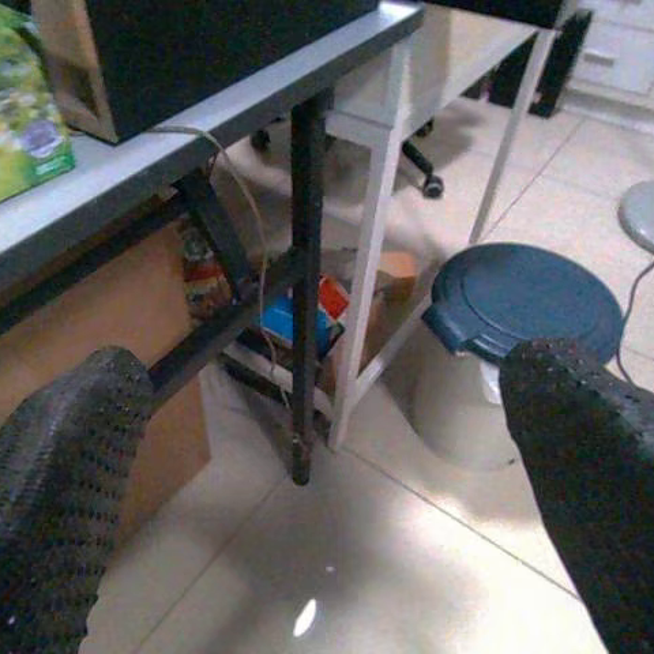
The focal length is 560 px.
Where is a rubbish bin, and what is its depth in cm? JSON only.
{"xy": [503, 293], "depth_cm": 80.9}
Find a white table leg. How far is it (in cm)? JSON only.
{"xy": [541, 48], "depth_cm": 92.0}
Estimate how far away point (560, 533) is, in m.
0.079
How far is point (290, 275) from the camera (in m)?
0.604
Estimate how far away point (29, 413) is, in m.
0.071
